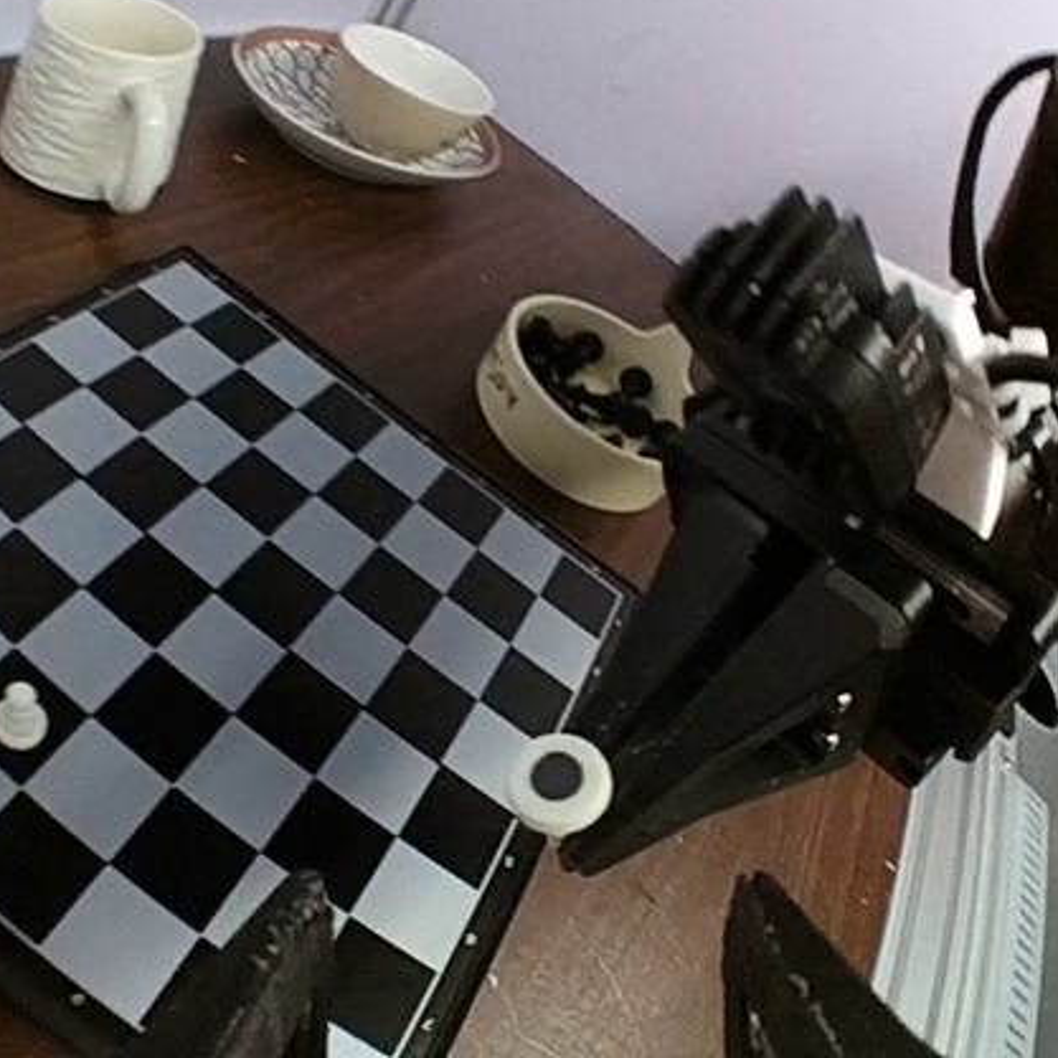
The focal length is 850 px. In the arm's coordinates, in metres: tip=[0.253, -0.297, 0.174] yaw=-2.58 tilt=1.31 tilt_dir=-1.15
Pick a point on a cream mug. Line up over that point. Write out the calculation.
Cream mug: at (97, 105)
Where the gripper would land: (263, 1056)
Error right in the image ≈ -0.185 m
Error up in the image ≈ 0.342 m
Image right, in the arm's axes = (cos(yaw), sin(yaw)) = (cos(-2.58), sin(-2.58)) = (-0.846, -0.533)
Image up, in the arm's axes = (-sin(yaw), cos(yaw)) = (0.533, -0.846)
Move = error right × image right + error up × image up = -0.185 × (-0.846, -0.533) + 0.342 × (0.533, -0.846) = (0.339, -0.191) m
New position = tip + move = (0.253, -0.297) + (0.339, -0.191) = (0.592, -0.488) m
Distance to move = √(0.339² + (-0.191)²) = 0.389 m
Lined up before the move (within 0.02 m)? 0.389 ≥ 0.02, so no
